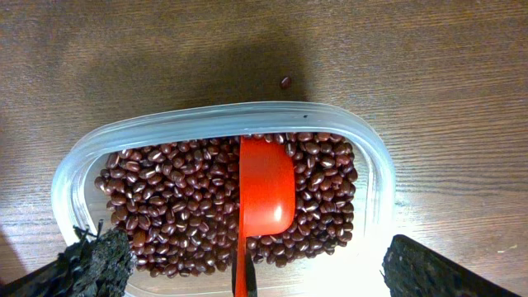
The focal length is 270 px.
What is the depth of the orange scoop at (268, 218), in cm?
14.5
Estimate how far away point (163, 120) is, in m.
0.114
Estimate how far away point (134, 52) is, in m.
0.168
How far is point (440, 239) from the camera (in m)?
0.235
